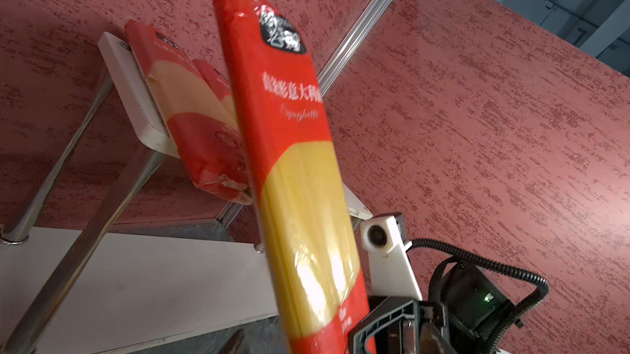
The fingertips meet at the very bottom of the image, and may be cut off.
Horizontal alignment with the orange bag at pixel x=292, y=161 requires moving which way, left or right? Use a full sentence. To reach the orange bag at pixel x=292, y=161, the hand has to go left.
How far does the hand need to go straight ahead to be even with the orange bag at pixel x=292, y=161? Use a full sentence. Along the gripper's pointing direction, the orange bag at pixel x=292, y=161 lies ahead of the fingertips by 0.104 m.
